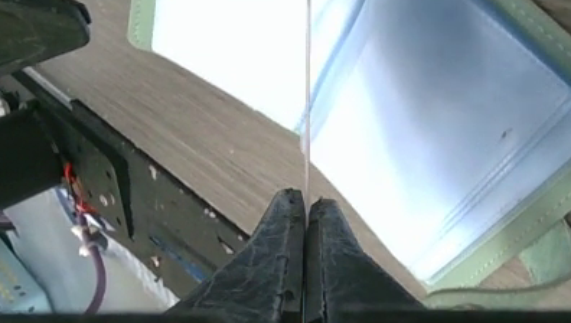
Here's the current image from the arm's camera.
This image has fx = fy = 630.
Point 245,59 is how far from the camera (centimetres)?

21.7 cm

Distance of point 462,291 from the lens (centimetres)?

20.9 cm

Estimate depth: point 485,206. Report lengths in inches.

7.0 in

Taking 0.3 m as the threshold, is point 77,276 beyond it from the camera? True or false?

true

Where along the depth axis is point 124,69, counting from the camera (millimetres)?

349 mm

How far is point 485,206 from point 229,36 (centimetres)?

10.0 cm

